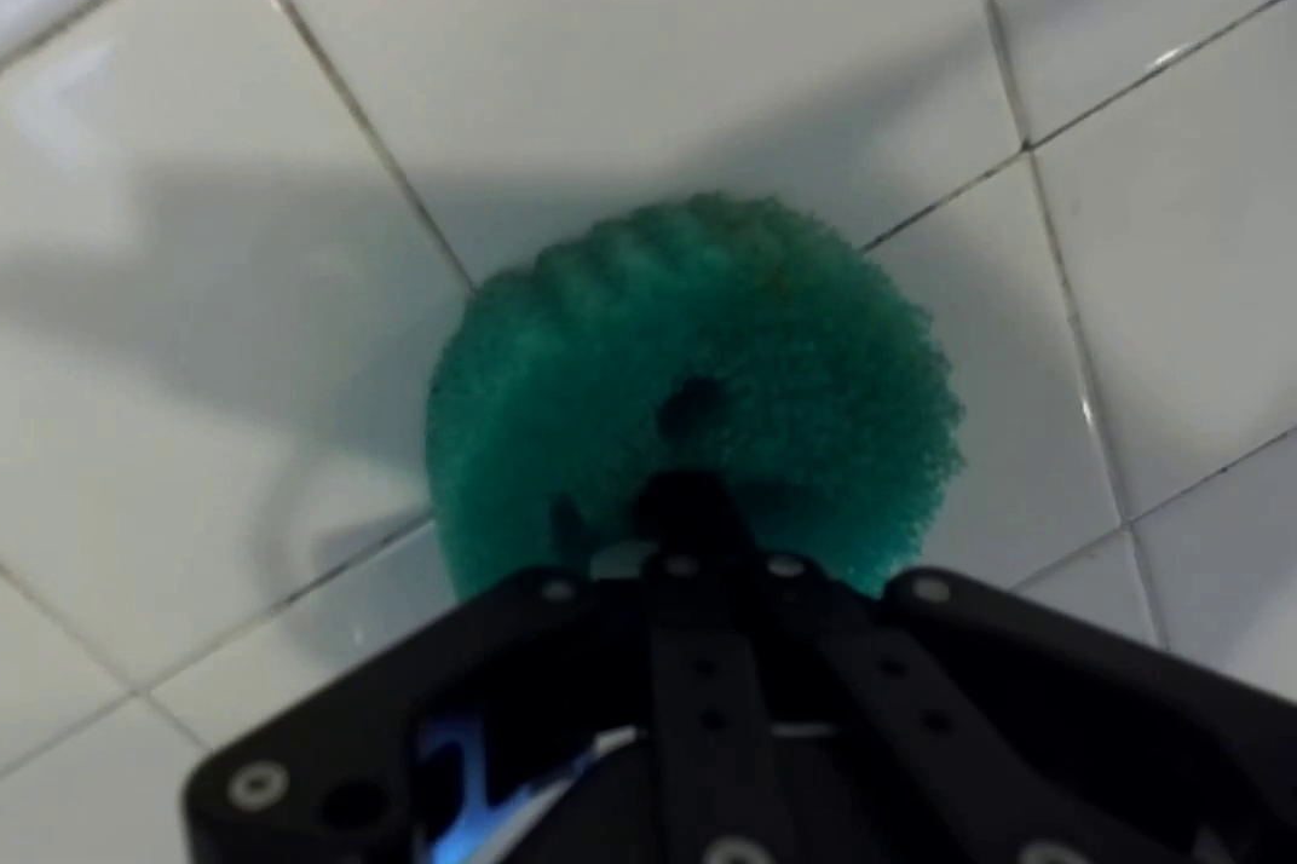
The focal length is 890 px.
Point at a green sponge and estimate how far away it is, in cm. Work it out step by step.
Position in the image: (702, 341)
Opposite edges: (429, 397), (951, 392)
Size in the image = √((951 - 429)² + (397 - 392)²) = 522 px
Actual size ≈ 9.3 cm
Distance = focal length × actual size / size in the image = 890 × 9.3 / 522 = 15.9 cm
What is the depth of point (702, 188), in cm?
17.1
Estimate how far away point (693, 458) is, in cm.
15.6
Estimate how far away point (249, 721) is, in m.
0.204
